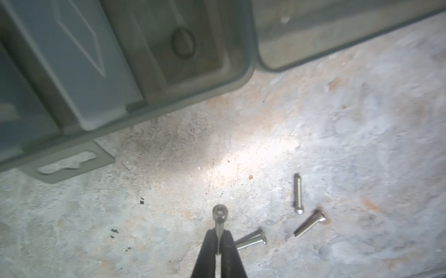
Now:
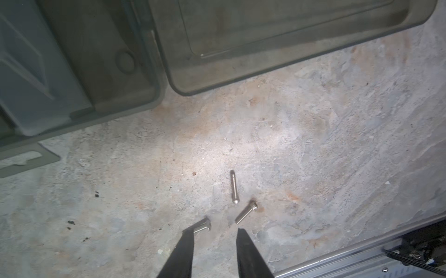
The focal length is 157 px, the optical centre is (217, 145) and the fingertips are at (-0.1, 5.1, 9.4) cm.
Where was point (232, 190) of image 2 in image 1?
[294, 197]
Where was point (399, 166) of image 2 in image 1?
out of view
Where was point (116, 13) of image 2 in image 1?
out of view
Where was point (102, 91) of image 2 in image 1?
[154, 81]
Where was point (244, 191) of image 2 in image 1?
[309, 198]
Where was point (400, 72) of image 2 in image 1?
out of view
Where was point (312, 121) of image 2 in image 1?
[410, 107]
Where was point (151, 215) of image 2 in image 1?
[198, 225]
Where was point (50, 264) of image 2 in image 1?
[92, 273]
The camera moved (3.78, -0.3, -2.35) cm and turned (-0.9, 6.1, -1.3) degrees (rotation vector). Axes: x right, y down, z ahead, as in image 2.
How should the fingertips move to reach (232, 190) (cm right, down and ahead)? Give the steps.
In image 1: (294, 197)
Lens distortion: small
Corrected for the turn = (294, 197) rotated by (0.9, -6.1, 1.3) degrees = (273, 194)
Disparity in x = 273 - 232 = 41 px
Pixels from centre = 273 - 217 = 56 px
Depth = (focal length · move right - pixels from centre · move ahead) / disparity = (157 · 3.78 - 56 · (-2.35)) / 41 = (593.46 - (-131.6)) / 41 = 725.06 / 41 = 17.7 cm
Right of the camera ≈ 1.6 cm
Down from the camera ≈ 4.8 cm
Offset = (right, down, depth) - fingertips = (1.6, 4.8, 17.7) - (-0.1, 5.1, 9.4) = (1.7, -0.3, 8.3) cm
Would the fingertips close on that exact spot? no
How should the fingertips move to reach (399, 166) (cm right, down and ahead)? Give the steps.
In image 1: out of view, so can't triangulate
Estimated depth ≈ 19.2 cm
Right of the camera ≈ 22.4 cm
Down from the camera ≈ 2.4 cm
Offset = (right, down, depth) - fingertips = (22.4, 2.4, 19.2) - (-0.1, 5.1, 9.4) = (22.5, -2.7, 9.8) cm
Would the fingertips close on that exact spot? no
